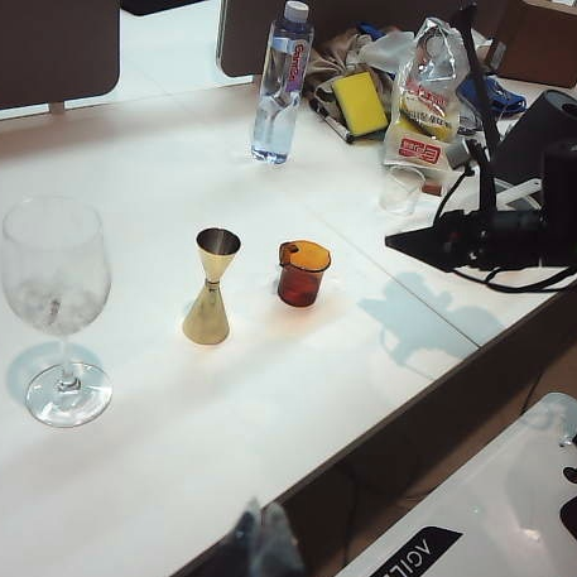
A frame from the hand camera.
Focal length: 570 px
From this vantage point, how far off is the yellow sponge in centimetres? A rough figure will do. Its depth is about 103 cm.
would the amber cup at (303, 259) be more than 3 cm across yes
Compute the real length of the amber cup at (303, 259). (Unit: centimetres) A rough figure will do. Somewhere around 8 cm.
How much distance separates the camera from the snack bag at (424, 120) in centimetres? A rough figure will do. That's 98 cm.
